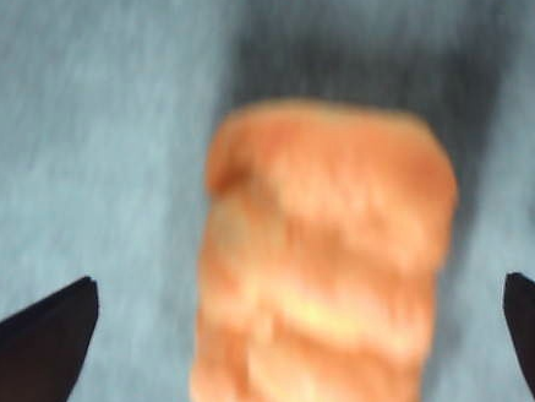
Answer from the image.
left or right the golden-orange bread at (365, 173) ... right
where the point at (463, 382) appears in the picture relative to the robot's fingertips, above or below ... below
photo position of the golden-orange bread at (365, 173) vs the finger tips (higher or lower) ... higher
